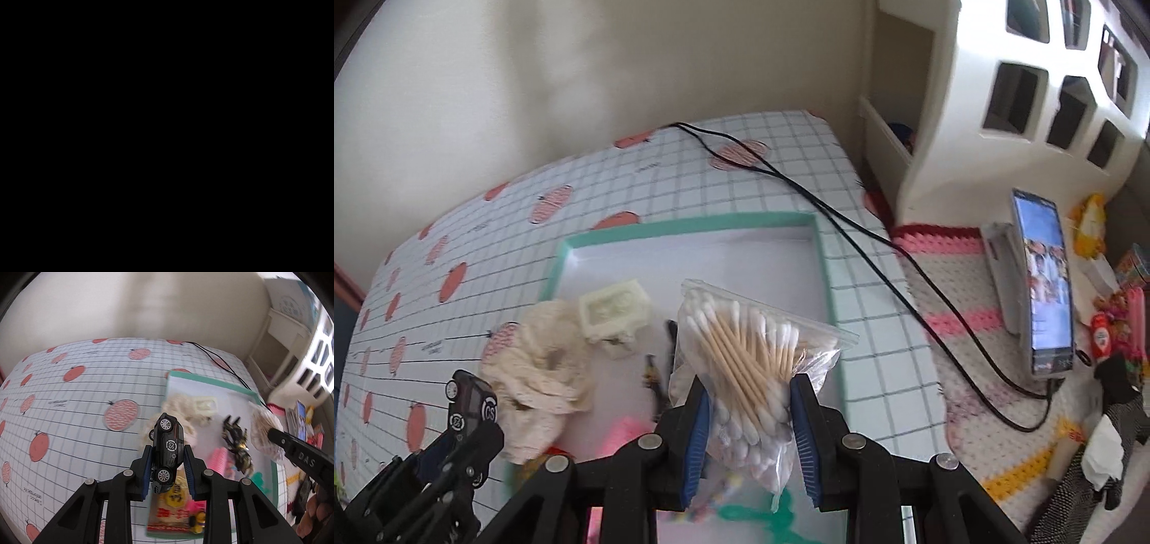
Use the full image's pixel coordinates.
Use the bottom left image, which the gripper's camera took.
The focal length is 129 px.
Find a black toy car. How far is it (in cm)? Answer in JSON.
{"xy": [167, 454], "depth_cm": 10.2}
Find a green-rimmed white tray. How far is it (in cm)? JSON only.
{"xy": [210, 379], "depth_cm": 27.1}
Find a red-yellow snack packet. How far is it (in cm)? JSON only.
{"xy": [175, 510], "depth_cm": 12.8}
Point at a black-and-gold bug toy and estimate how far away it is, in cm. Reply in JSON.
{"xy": [237, 444], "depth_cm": 18.3}
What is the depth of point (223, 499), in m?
0.053
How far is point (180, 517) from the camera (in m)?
0.124
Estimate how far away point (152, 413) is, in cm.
23.6
